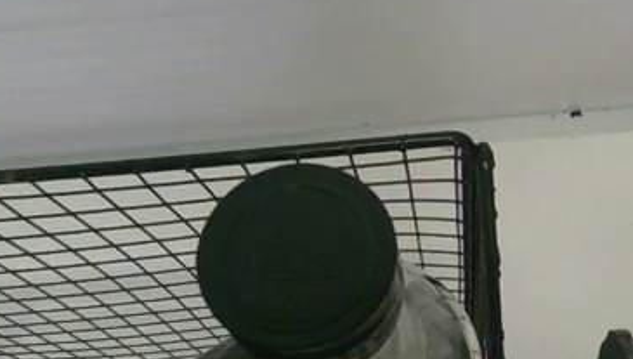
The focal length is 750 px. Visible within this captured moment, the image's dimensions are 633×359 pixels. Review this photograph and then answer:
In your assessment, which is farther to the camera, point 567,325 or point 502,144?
point 502,144

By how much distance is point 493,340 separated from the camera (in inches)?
7.33

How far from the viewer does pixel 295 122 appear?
475 millimetres

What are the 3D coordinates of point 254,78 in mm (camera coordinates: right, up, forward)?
(-33, 55, 436)

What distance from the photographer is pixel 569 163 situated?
17.17 inches

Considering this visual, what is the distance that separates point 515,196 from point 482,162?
25.9 centimetres

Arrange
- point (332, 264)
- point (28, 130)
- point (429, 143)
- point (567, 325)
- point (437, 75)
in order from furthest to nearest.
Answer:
point (28, 130) > point (437, 75) > point (567, 325) > point (429, 143) > point (332, 264)

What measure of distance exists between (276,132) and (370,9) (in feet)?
0.401

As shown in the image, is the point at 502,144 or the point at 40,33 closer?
the point at 40,33

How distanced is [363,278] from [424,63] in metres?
0.318

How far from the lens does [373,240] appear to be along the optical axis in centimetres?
12.2

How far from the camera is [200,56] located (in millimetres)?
419

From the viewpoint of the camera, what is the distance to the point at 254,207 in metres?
0.127

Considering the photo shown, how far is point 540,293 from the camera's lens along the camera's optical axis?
40.1 cm

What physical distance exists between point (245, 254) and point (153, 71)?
0.324 m

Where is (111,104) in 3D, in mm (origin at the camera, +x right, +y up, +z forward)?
(-114, 41, 459)

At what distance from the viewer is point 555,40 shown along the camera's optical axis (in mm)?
404

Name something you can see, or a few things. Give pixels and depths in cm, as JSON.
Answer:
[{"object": "sauce bottle", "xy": [297, 261], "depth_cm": 12.2}]
